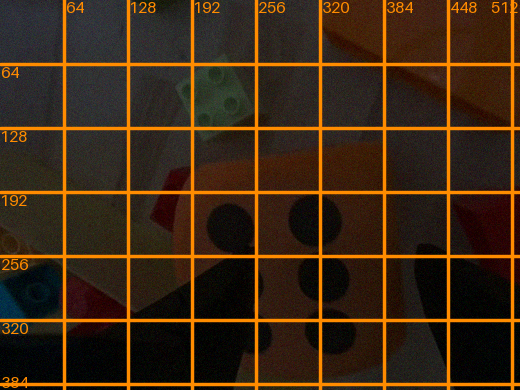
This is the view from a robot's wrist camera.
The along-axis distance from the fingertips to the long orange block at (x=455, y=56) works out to 0.05 m.
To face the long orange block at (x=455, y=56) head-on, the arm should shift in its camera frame up.
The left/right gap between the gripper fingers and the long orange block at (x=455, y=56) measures 0.05 m to the right.
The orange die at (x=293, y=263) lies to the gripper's left.
